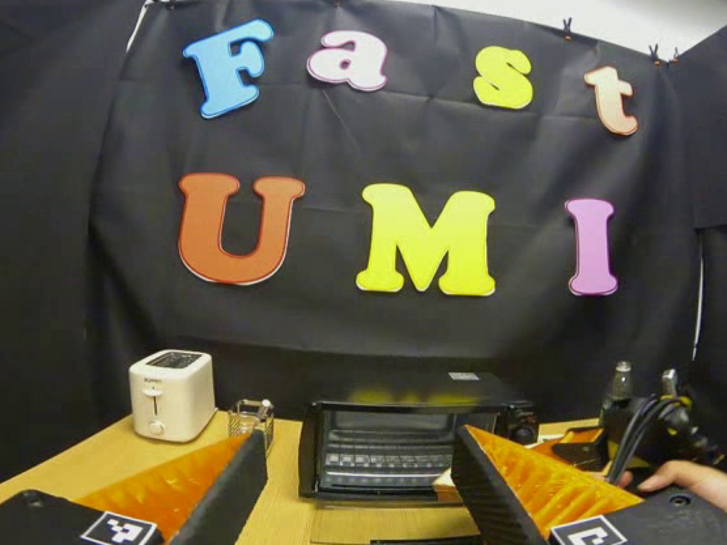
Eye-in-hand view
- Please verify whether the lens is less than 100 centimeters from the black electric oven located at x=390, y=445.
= yes
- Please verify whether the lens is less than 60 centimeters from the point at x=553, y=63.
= no
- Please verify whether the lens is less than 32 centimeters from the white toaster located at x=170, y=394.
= no
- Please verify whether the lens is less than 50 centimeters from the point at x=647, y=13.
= no
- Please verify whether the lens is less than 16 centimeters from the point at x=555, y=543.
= yes
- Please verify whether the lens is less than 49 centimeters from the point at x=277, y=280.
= no
